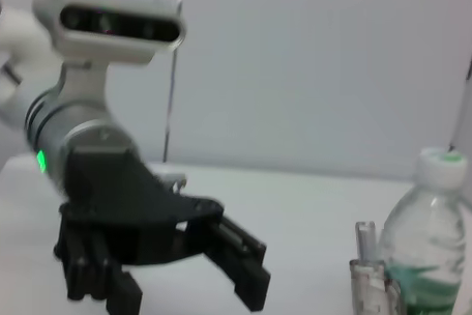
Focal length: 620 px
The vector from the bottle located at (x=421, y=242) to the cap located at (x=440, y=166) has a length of five centimetres.
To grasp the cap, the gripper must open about three centimetres.
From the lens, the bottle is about forty-one centimetres away.
